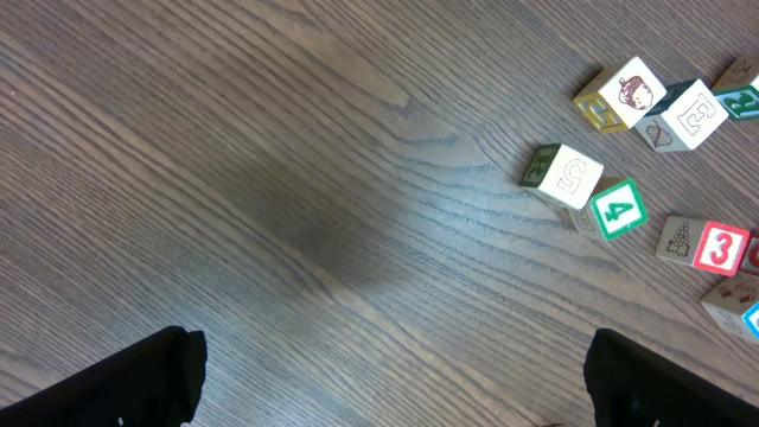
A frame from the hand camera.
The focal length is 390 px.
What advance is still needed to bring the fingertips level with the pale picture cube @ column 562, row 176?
0.142 m
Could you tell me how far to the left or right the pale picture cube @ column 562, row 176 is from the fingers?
right by 0.107 m
